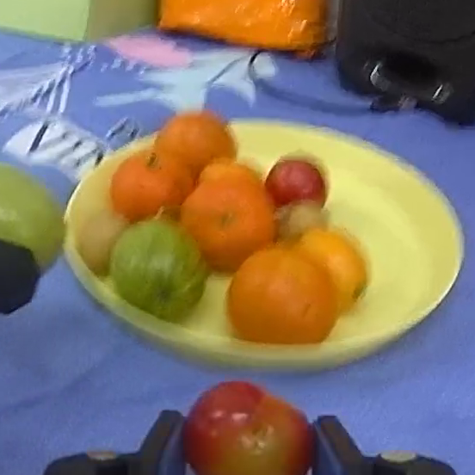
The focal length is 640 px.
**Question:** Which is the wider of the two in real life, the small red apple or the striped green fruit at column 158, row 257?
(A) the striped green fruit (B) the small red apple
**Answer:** (A)

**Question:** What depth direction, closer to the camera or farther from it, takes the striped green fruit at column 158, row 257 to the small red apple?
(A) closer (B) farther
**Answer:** (A)

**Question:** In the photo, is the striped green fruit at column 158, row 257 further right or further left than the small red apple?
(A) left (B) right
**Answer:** (A)

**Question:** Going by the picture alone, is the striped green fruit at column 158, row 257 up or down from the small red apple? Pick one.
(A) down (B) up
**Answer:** (B)

